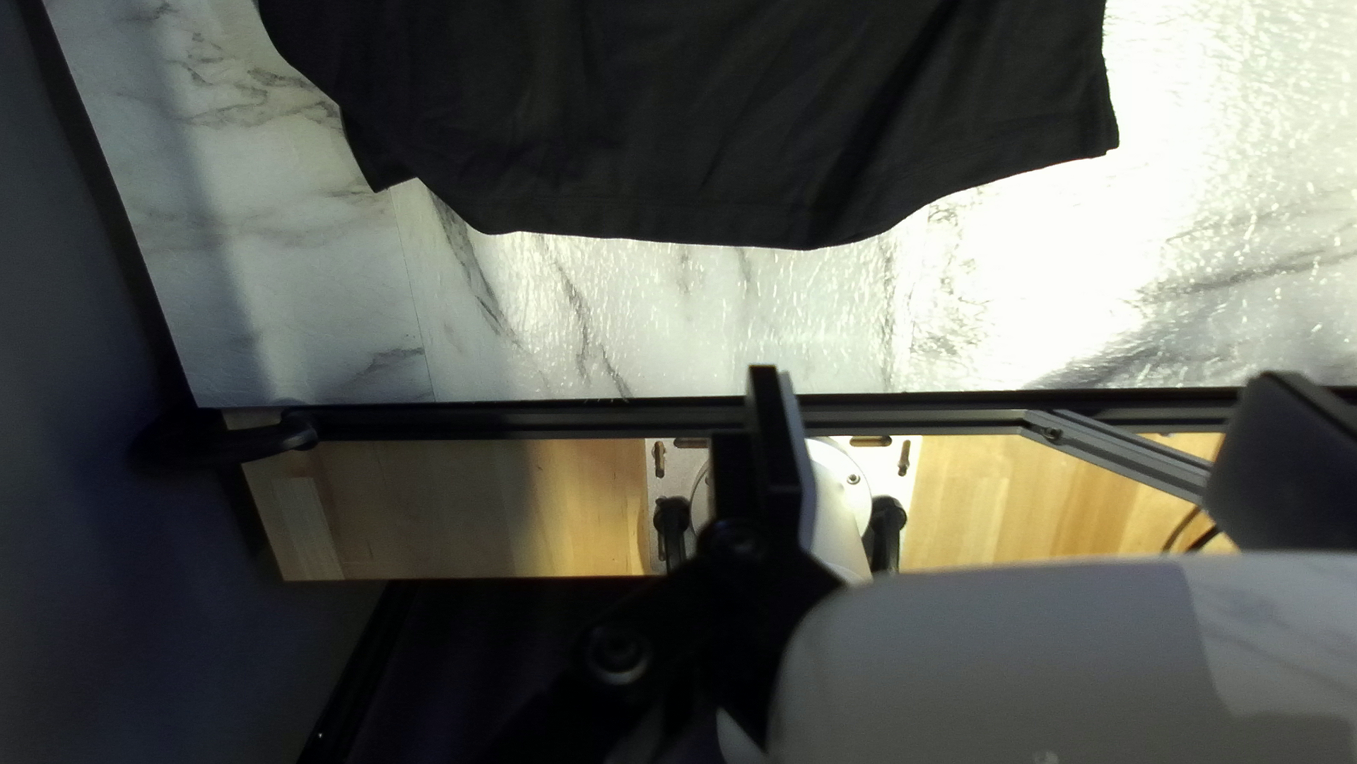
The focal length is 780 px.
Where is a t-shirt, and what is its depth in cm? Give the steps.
Position in the image: (746, 123)
Edge pixels: (343, 124), (1115, 124)
Size in pixels = 1115 - 343 = 772 px
Real size: about 40.8 cm
Distance = focal length * real size / size in pixels = 780 * 40.8 / 772 = 41.2 cm
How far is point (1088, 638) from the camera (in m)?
0.074
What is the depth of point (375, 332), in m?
0.483
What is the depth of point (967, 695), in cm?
7.0
